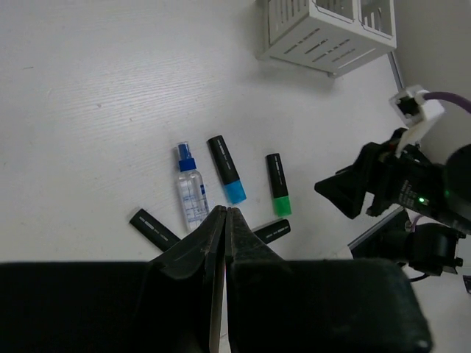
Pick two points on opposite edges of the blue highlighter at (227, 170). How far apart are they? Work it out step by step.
Physical size ≈ 10.4 cm
Edges: (214, 136), (239, 202)
Size in the image = sqrt((239 - 214)^2 + (202 - 136)^2) = 71 px
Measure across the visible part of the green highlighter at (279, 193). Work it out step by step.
Physical size ≈ 10.5 cm
Edges: (271, 154), (284, 216)
Size in the image = sqrt((284 - 271)^2 + (216 - 154)^2) = 63 px
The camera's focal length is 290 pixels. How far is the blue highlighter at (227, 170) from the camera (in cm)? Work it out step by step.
Depth = focal length * physical size / size in the image = 290 * 10.4 / 71 = 42.5 cm
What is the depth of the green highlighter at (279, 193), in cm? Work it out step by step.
Depth = focal length * physical size / size in the image = 290 * 10.5 / 63 = 48.3 cm
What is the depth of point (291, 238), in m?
0.49
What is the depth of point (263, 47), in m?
0.49
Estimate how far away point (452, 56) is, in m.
0.63
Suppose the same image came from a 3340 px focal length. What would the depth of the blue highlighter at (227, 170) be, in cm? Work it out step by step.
Depth = focal length * physical size / size in the image = 3340 * 10.4 / 71 = 489.2 cm
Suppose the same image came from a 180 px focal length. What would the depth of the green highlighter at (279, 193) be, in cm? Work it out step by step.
Depth = focal length * physical size / size in the image = 180 * 10.5 / 63 = 30.0 cm
